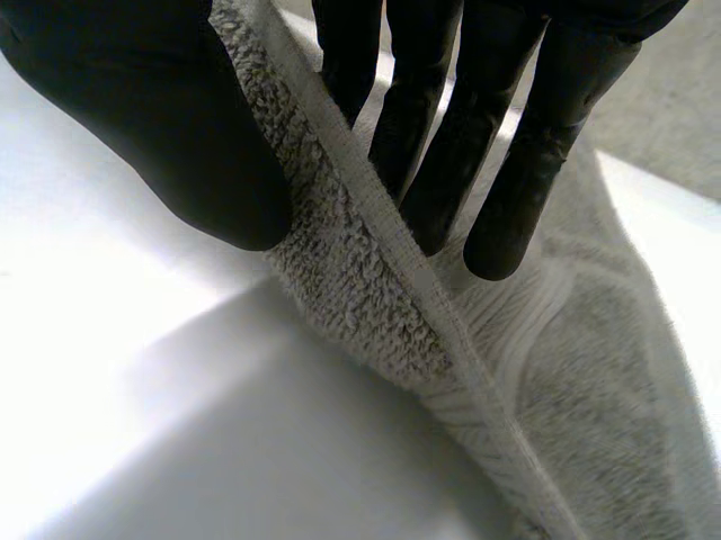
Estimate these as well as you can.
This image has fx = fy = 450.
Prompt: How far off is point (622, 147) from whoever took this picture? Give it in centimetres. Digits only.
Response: 55.4

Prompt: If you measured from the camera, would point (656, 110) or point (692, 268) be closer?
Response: point (692, 268)

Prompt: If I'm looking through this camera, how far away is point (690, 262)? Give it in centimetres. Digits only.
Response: 30.9

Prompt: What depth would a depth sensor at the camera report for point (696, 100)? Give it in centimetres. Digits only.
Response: 50.0

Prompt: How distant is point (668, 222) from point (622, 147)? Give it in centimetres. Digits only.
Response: 21.4

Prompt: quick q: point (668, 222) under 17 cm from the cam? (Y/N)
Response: N.

